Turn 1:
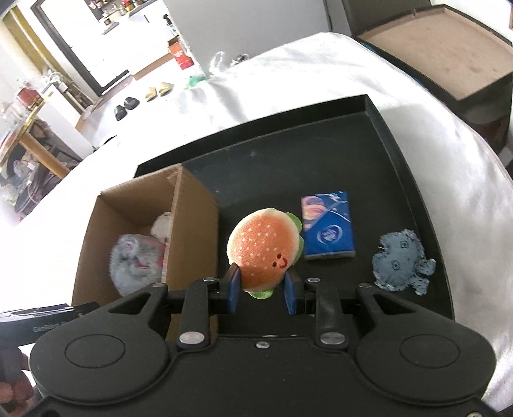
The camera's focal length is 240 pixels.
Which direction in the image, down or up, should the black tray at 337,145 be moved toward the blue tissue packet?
down
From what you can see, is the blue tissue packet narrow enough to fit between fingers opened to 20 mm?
no
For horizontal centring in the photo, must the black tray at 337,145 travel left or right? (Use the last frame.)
left
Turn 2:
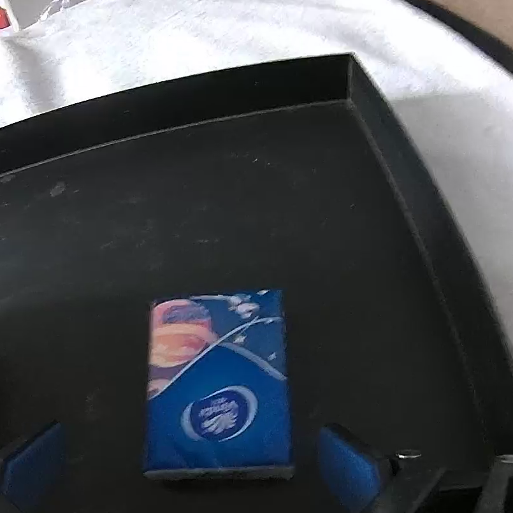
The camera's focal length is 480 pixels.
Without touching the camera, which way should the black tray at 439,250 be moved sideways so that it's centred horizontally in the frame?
left
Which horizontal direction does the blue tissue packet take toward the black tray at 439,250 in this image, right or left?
right
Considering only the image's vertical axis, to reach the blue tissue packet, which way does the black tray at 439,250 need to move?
down
